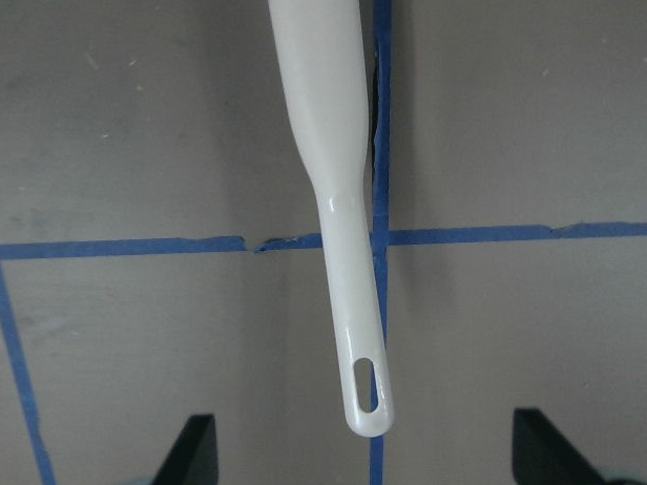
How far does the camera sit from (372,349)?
0.232 metres

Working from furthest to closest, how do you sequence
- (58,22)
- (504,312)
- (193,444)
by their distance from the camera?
(504,312) → (58,22) → (193,444)

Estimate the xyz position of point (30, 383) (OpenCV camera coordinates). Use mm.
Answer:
(-194, 94, 321)

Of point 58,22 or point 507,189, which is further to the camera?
point 507,189

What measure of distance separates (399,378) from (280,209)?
0.144m

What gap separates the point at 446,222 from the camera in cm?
29.9

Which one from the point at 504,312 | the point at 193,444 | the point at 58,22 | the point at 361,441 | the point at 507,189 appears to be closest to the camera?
the point at 193,444

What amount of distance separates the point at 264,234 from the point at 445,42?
0.490 feet

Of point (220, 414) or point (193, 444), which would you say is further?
point (220, 414)

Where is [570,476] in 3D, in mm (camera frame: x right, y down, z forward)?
(56, 53, 110)

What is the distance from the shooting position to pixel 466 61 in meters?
0.270

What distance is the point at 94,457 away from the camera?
34.3 centimetres

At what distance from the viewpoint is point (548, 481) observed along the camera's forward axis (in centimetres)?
12.2

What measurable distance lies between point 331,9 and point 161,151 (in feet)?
0.417

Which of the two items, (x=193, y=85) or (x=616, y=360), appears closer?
(x=193, y=85)

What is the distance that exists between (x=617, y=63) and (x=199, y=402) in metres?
0.333

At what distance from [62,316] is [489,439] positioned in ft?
1.007

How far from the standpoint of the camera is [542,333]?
328 millimetres

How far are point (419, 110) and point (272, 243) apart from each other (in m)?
0.116

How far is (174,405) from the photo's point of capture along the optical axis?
332mm

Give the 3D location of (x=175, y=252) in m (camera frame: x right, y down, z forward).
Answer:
(-0.090, 0.006, 0.298)

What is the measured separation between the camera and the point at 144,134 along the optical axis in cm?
27.5

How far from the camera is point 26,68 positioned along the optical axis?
26.1cm
